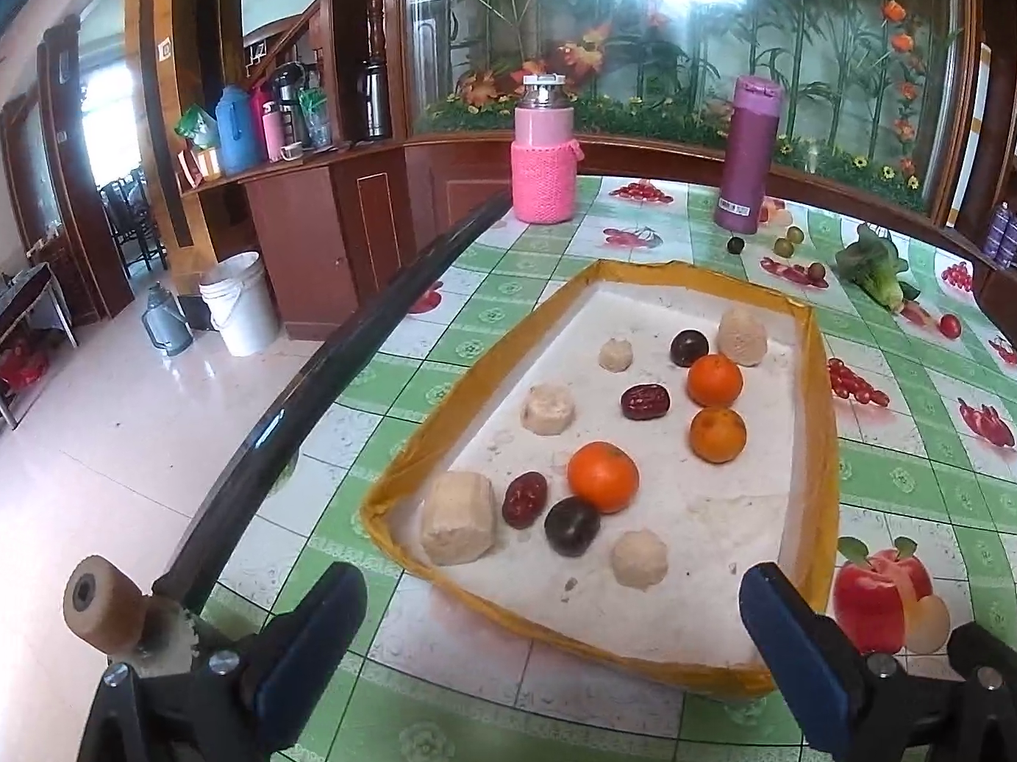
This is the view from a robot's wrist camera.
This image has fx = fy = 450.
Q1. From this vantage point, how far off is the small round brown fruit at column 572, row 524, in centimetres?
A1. 19.7 centimetres

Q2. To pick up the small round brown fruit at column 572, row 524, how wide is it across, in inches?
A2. 0.9 inches

